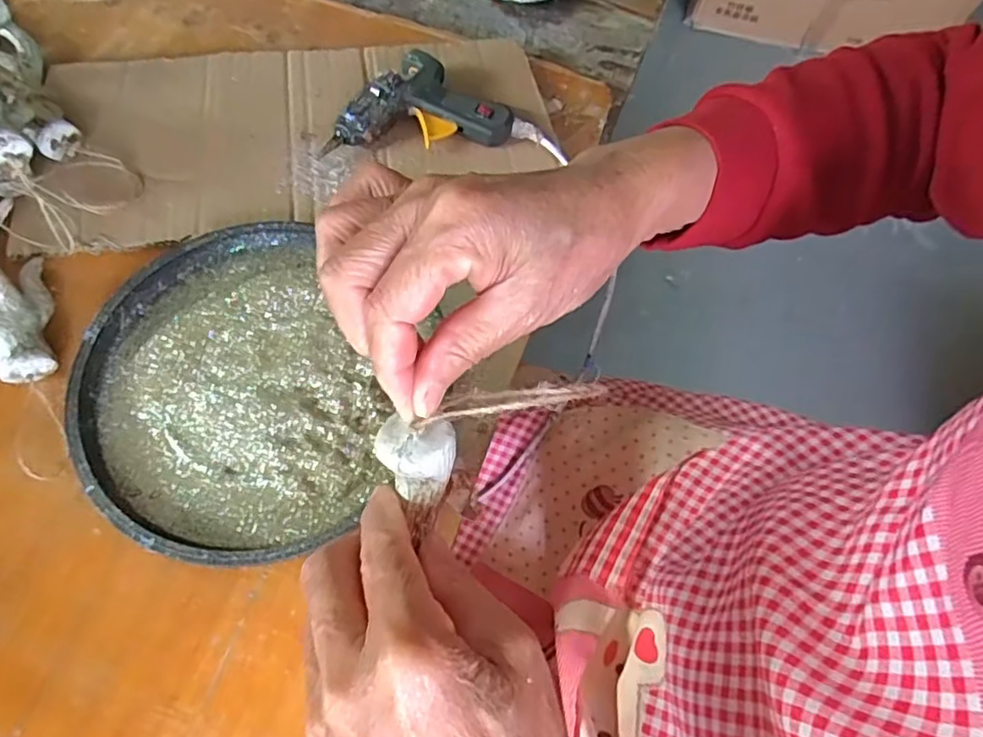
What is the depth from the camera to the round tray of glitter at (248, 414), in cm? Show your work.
Opposite edges: (232, 226), (232, 565)
Physical span parallel to the image plane ~ 21.5 cm
Span in the image = 565 - 226 = 339 px
Focal length ~ 620 px
Distance from the camera = focal length * physical span / span in the image = 620 * 21.5 / 339 = 39.3 cm
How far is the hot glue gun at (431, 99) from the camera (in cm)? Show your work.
Opposite edges: (334, 122), (514, 114)
Physical span parallel to the image plane ~ 14.9 cm
Span in the image = sqrt((514 - 334)**2 + (122 - 114)**2) = 180 px
Distance from the camera = focal length * physical span / span in the image = 620 * 14.9 / 180 = 51.3 cm
